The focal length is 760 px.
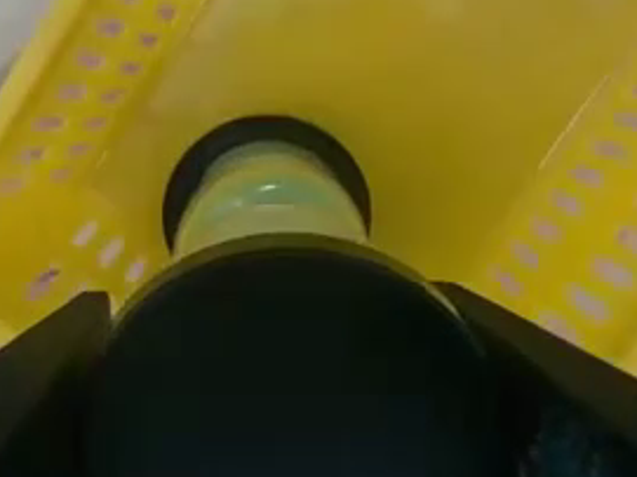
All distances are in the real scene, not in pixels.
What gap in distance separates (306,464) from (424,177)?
11.3 cm

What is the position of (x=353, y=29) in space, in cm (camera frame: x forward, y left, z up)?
(17.1, -0.8, 4.7)

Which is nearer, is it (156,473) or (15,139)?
(156,473)

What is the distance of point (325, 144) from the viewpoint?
17.1 cm

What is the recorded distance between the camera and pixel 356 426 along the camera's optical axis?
76 mm

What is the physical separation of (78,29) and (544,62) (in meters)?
0.105

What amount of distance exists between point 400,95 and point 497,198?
0.033m

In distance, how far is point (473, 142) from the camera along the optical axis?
0.179 m

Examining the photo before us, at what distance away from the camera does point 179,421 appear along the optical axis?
7.4 cm

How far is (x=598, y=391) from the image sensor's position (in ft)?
0.258

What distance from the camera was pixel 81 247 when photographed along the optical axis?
0.151 m

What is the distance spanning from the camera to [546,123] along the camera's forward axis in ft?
0.585

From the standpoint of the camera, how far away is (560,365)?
3.30 inches

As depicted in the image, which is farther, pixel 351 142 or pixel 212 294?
pixel 351 142

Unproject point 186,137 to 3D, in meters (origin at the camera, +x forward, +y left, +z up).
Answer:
(0.174, 0.031, 0.023)

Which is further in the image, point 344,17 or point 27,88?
point 344,17

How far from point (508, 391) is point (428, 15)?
0.108 m
